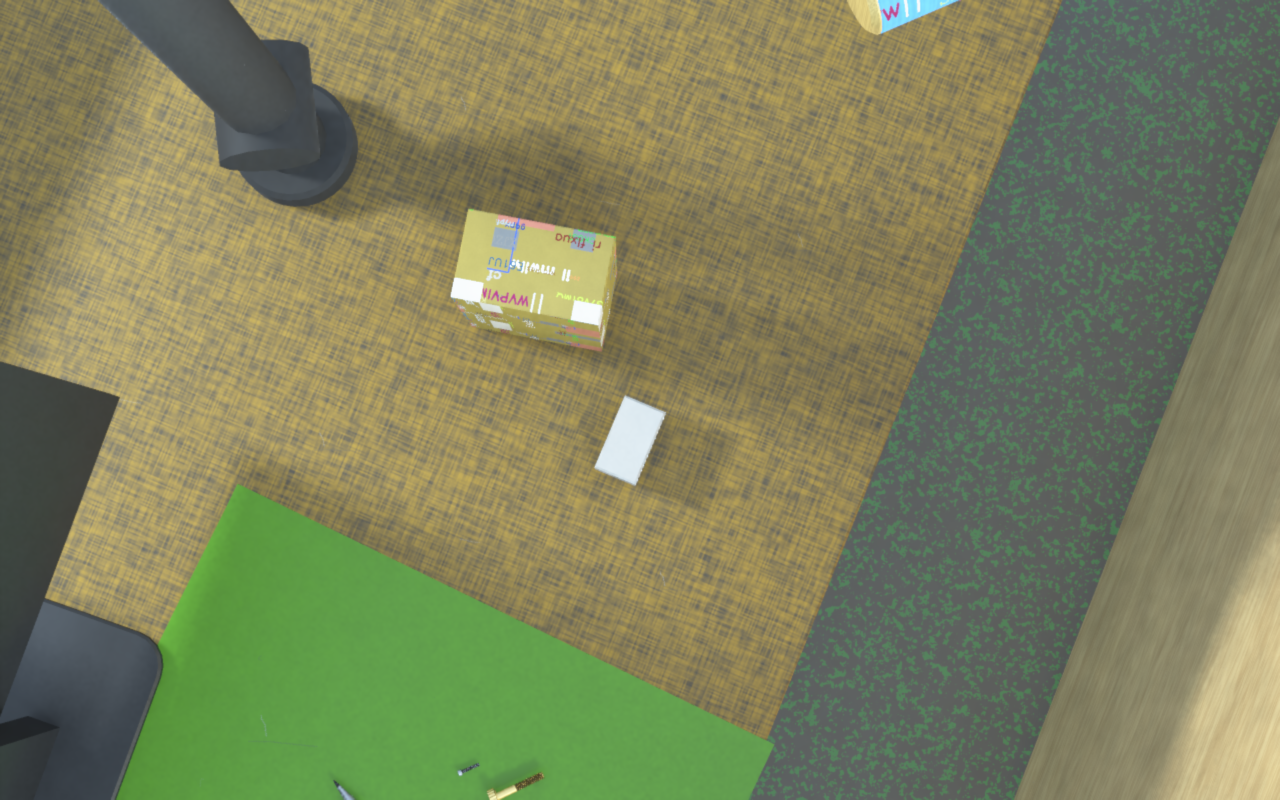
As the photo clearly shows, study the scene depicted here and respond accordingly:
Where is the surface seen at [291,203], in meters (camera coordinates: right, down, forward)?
(-0.256, -0.144, 1.434)

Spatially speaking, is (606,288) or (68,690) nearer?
(606,288)

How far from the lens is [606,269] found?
127.2 centimetres

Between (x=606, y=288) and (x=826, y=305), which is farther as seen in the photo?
(x=826, y=305)

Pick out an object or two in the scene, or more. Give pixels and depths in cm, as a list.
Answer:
- bolt (514, 787): 141.0 cm
- block (630, 440): 140.4 cm

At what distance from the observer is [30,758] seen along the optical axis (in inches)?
53.57

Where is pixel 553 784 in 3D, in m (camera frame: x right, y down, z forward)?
(-0.063, 0.280, 1.420)

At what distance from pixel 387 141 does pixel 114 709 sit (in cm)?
46.1

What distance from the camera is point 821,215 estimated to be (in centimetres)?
145.4

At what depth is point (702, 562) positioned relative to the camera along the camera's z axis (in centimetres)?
143.4

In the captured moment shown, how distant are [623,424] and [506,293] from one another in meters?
0.18

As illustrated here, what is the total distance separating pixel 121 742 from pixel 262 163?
43.4 centimetres

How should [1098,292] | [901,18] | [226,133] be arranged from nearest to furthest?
[901,18], [226,133], [1098,292]

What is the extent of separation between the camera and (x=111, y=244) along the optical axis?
1449 millimetres

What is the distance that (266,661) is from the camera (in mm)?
1426

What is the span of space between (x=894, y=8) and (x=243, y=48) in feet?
1.23

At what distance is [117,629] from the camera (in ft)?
4.65

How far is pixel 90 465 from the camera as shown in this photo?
1.35 meters
